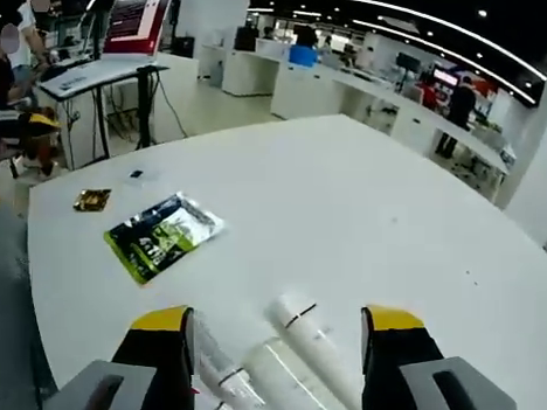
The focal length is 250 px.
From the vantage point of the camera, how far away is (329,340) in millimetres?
249

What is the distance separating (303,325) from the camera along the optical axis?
24.6 cm

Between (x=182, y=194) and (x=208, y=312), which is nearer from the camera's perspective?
(x=208, y=312)

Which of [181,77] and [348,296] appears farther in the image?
[181,77]

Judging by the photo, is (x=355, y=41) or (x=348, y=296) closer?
(x=348, y=296)

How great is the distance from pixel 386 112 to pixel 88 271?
17.668 ft

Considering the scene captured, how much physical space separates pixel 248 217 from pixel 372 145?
0.60 meters

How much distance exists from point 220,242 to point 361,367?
9.75 inches

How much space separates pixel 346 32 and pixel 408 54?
5.095 feet

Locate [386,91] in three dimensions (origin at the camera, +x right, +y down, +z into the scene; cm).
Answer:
(138.6, -139.6, 259.3)

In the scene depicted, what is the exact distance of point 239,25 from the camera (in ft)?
12.43

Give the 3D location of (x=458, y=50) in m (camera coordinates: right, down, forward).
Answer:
(4.153, -3.465, 3.544)

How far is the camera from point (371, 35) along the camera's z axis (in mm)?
4400

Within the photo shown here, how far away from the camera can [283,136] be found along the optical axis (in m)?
0.68

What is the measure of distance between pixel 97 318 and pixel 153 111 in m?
1.97

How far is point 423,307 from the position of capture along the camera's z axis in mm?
299

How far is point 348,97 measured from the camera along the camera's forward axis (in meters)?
2.77

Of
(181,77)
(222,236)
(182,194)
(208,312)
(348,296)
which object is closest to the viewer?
(208,312)

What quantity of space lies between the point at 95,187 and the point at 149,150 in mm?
170

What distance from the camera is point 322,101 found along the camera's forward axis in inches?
101.95

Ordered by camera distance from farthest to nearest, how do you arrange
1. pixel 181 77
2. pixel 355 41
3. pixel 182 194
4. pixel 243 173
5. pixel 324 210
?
1. pixel 355 41
2. pixel 181 77
3. pixel 243 173
4. pixel 324 210
5. pixel 182 194

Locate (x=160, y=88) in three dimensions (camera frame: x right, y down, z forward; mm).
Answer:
(-916, -943, 1695)

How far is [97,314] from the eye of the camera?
0.21m
